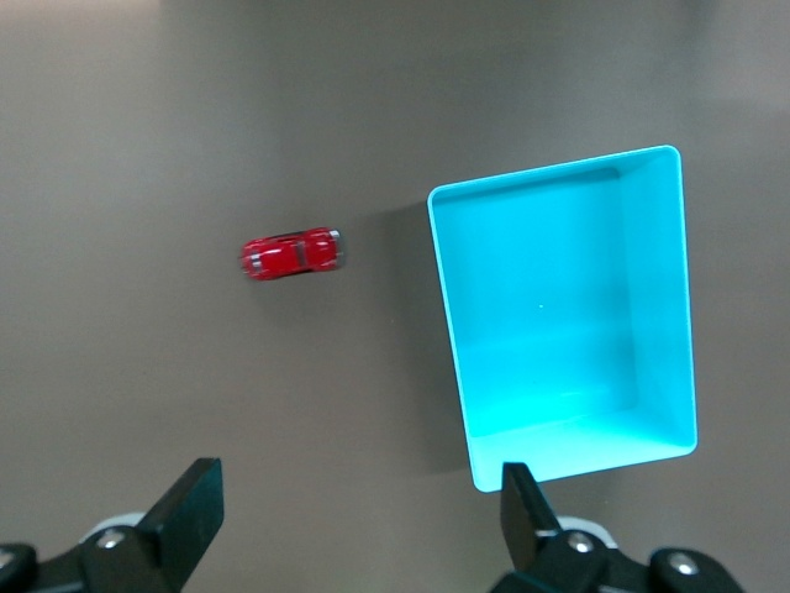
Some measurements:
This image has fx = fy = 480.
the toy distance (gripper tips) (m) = 0.336
